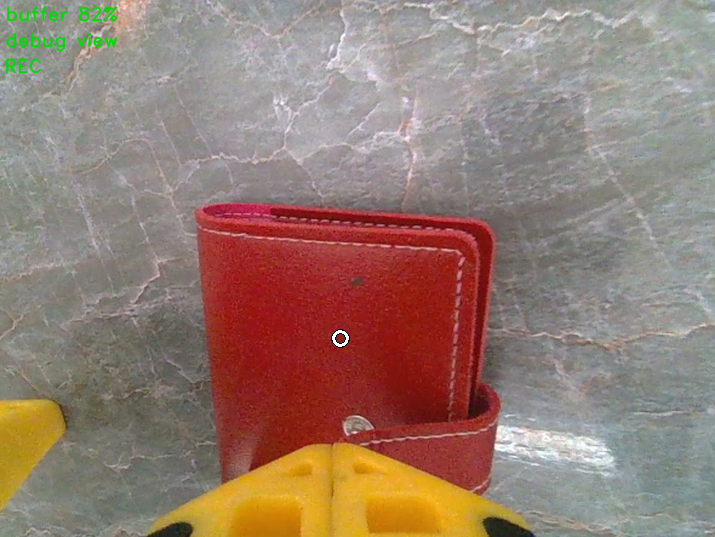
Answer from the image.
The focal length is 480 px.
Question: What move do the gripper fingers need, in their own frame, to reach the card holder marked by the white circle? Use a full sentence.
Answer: The fingertips will meet the card holder marked by the white circle after a gripper-frame move of 0.1 cm right, 1.3 cm up and 2.6 cm forward.

